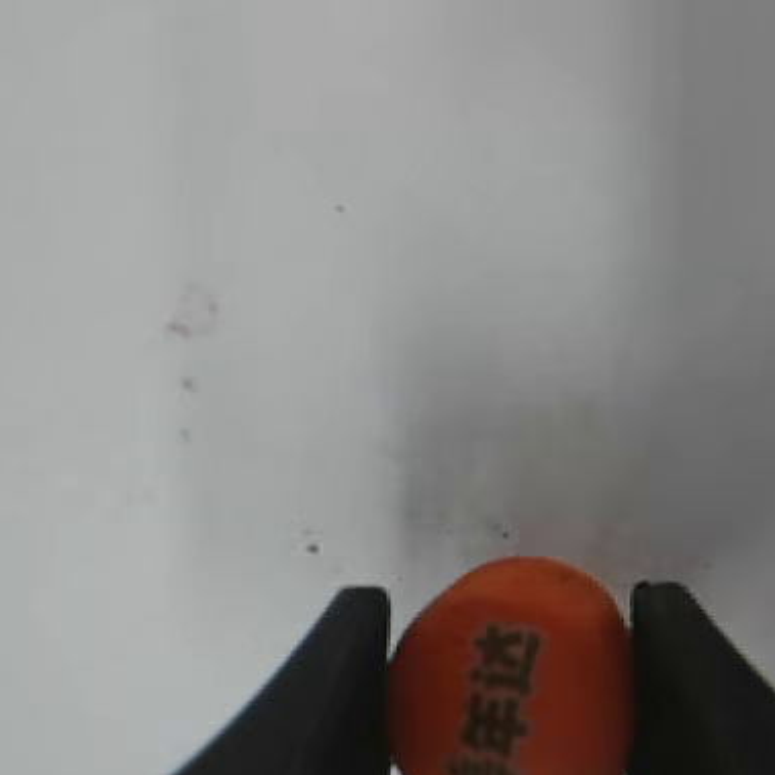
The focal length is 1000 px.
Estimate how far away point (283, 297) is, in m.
0.13
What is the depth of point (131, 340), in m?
0.13
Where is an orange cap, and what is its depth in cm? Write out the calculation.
Position in the image: (510, 702)
Opposite edges: (389, 701), (630, 701)
Size in pixels = 630 − 389 = 241 px
Real size ≈ 2.6 cm
Distance = focal length × real size / size in pixels = 1000 × 2.6 / 241 = 10.8 cm
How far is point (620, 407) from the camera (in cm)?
12.5
